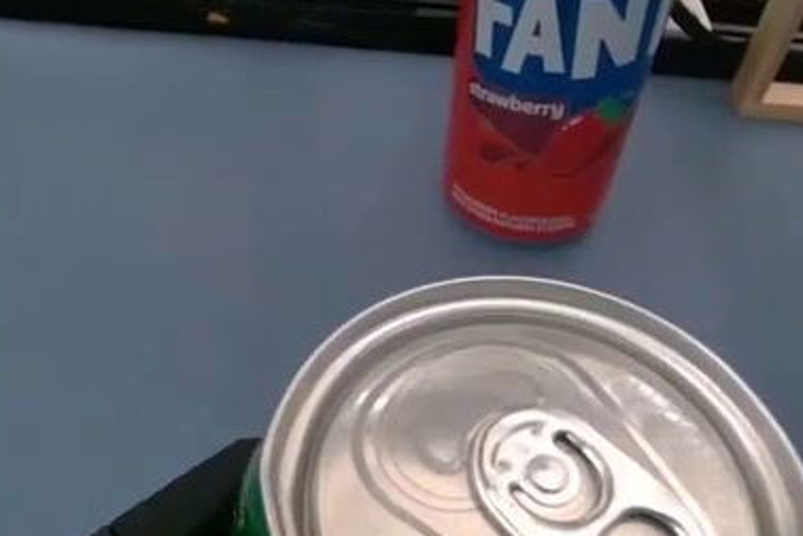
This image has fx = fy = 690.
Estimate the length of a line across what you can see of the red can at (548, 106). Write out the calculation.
Physical span ≈ 5.9 cm
Edge pixels: (453, 97), (631, 114)
Span in pixels = √((631 - 453)² + (114 - 97)²) = 179 px
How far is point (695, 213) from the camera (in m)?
0.29
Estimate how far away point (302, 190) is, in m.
0.28
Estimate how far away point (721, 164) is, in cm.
31.0
